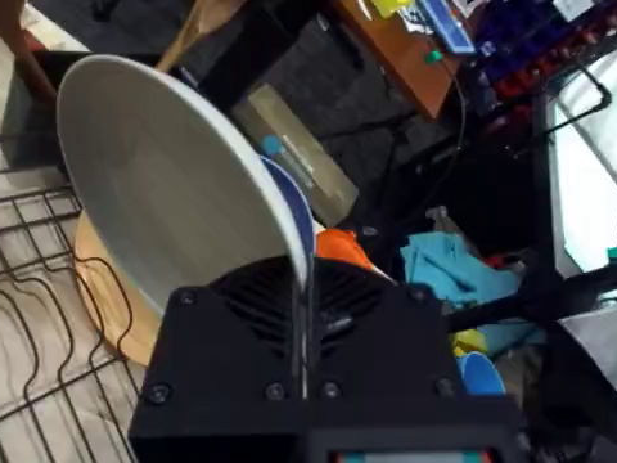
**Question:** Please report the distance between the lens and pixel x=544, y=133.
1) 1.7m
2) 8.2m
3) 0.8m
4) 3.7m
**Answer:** 1)

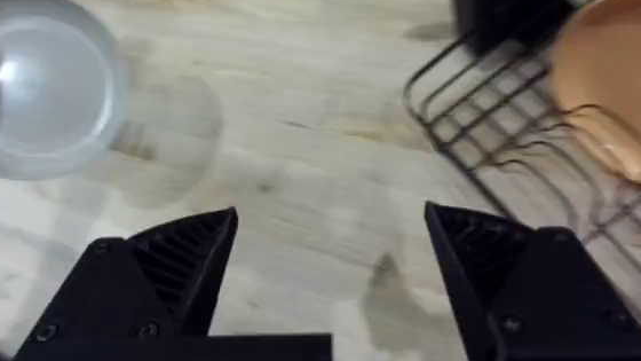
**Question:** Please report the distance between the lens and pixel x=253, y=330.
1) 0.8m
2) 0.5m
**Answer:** 2)

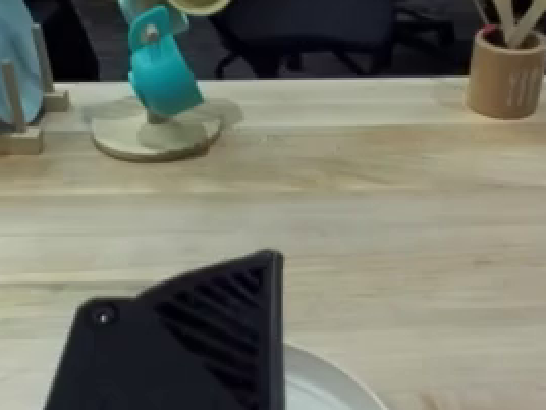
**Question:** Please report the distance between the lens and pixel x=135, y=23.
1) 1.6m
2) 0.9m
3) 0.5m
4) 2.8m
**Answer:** 3)

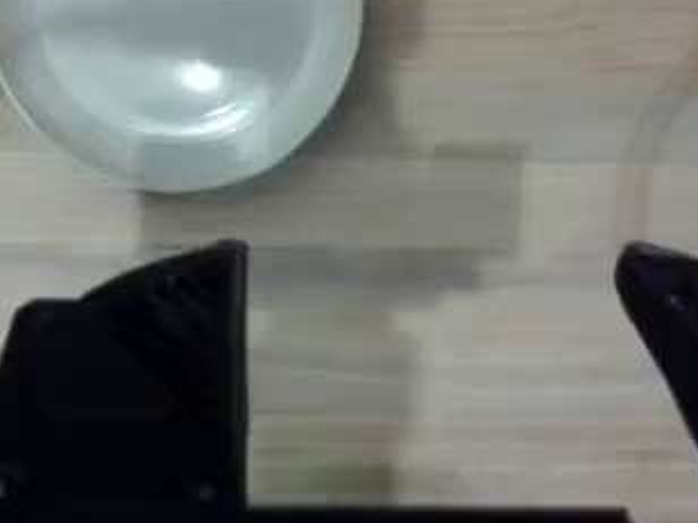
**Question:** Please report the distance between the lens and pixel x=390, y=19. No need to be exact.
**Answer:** 0.4m.

